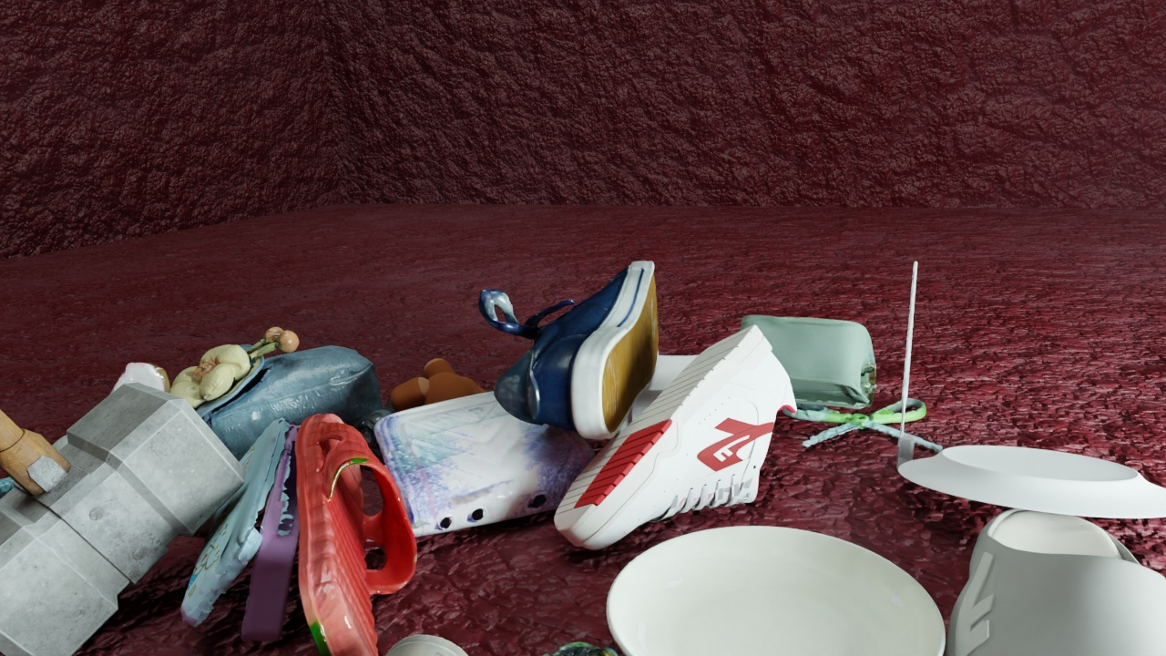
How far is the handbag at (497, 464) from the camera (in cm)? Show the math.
Edges: (396, 484), (587, 442)
Actual span across the view ≈ 15.8 cm
Apparent span = √((587 - 396)² + (484 - 442)²) = 196 px
Focal length ≈ 840 px
Distance from the camera = focal length × actual span / apparent span = 840 × 15.8 / 196 = 67.7 cm
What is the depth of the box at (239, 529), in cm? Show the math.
Edges: (297, 427), (243, 635)
Actual span across the view ≈ 15.1 cm
Apparent span = √((297 - 243)² + (635 - 427)²) = 215 px
Distance from the camera = focal length × actual span / apparent span = 840 × 15.1 / 215 = 59.0 cm
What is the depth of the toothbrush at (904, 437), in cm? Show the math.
Edges: (913, 261), (909, 460)
Actual span across the view ≈ 16.0 cm
Apparent span = √((913 - 909)² + (460 - 261)²) = 199 px
Distance from the camera = focal length × actual span / apparent span = 840 × 16.0 / 199 = 67.5 cm
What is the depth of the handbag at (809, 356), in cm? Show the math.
Edges: (741, 326), (869, 334)
Actual span across the view ≈ 12.4 cm
Apparent span = √((869 - 741)² + (334 - 326)²) = 128 px
Distance from the camera = focal length × actual span / apparent span = 840 × 12.4 / 128 = 81.4 cm
